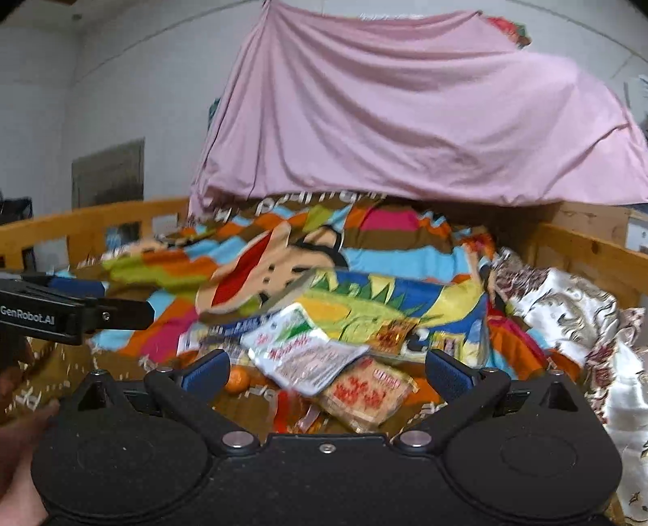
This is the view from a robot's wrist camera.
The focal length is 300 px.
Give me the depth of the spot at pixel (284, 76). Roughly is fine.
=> ~96 cm
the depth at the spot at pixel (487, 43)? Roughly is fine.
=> ~77 cm
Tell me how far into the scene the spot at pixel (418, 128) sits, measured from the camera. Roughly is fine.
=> ~73 cm
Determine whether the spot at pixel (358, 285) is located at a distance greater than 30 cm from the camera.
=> yes
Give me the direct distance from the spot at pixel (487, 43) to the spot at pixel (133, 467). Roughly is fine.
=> ~136 cm
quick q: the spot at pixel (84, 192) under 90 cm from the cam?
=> no
